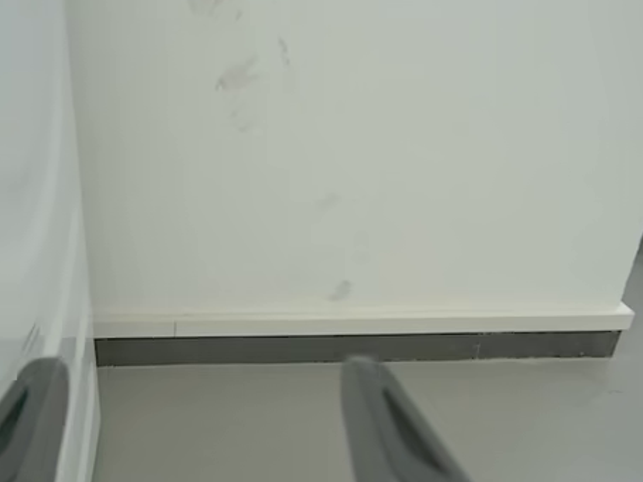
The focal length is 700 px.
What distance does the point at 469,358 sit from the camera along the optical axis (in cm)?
97.1

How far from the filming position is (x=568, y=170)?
0.888 meters

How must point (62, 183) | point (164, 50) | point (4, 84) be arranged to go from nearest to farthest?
point (4, 84), point (62, 183), point (164, 50)

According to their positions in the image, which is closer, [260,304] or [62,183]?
[62,183]

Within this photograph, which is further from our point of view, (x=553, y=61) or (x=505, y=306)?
(x=505, y=306)

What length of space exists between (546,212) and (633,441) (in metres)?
0.287

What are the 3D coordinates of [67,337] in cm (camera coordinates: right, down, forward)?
(-22.2, 8.2, 58.3)

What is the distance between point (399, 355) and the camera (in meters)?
0.944

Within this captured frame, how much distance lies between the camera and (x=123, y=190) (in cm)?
80.8

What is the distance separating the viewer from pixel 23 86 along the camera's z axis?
17.31 inches

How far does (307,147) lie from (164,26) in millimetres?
203

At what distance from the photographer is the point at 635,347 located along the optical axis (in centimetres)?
104.8

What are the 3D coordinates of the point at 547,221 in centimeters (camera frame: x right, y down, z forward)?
(26.5, -2.0, 90.9)

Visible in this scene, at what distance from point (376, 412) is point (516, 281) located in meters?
0.869

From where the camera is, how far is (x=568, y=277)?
3.106ft

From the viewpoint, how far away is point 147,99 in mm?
772

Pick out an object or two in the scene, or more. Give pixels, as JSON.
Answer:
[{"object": "dark skirting", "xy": [352, 348]}]
